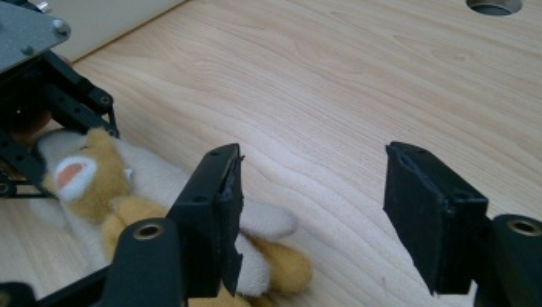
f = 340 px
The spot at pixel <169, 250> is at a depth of 6.2 centimeters.
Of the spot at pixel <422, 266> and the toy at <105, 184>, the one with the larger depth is the toy at <105, 184>.
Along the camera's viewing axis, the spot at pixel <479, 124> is 23.5 centimeters out.
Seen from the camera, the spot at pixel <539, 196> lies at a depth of 19.7 centimeters.
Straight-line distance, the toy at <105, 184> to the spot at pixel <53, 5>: 24.0 centimeters.
